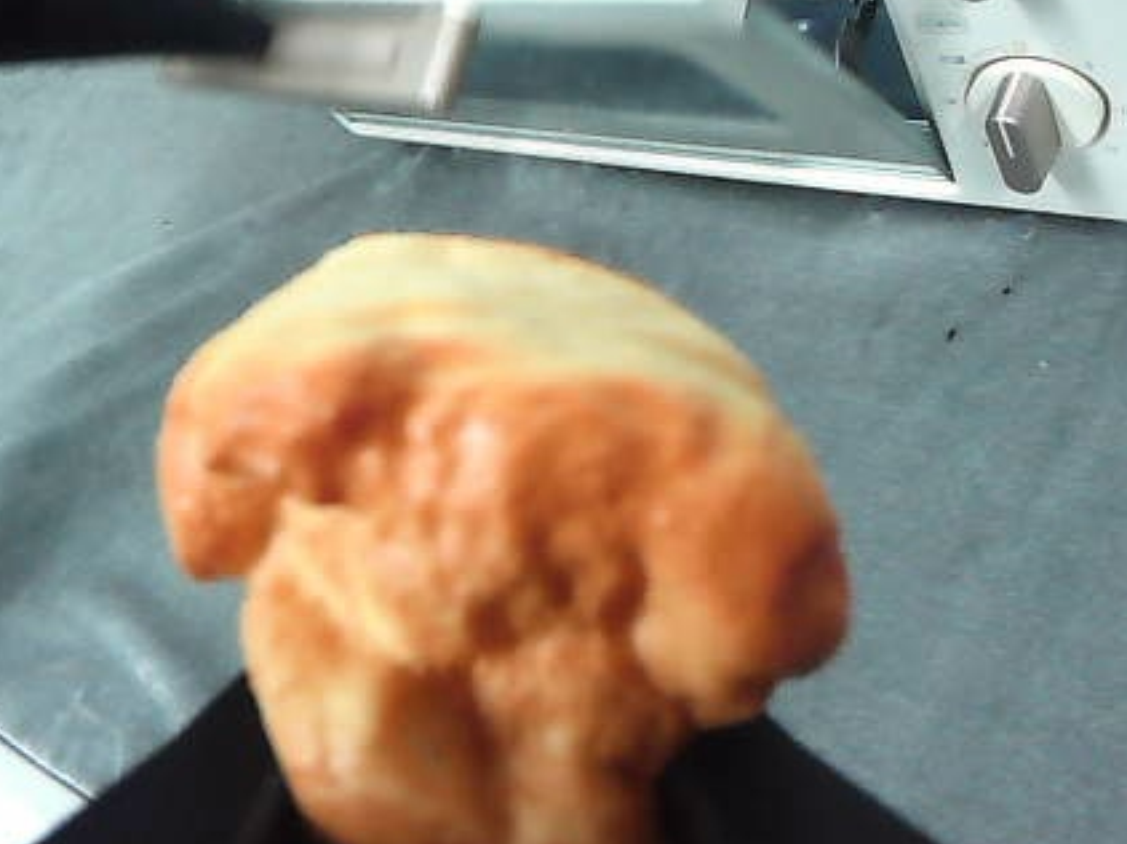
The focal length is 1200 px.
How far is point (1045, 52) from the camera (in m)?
0.31
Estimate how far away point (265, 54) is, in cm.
39.3
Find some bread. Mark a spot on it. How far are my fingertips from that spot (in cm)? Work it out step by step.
Where the fingertips would meet: at (482, 603), depth ≈ 12.3 cm
Bread: at (524, 519), depth ≈ 7.3 cm
Forward = object depth - fingertip depth = 7.3 - 12.3 = -5.0 cm
Right of the fingertips ≈ 0.2 cm
Down from the fingertips ≈ -1.7 cm
Total distance = √(forward² + right² + down²) = √((-5.0)² + 0.2² + (-1.7)²) = 5.3 cm
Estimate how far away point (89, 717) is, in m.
0.48
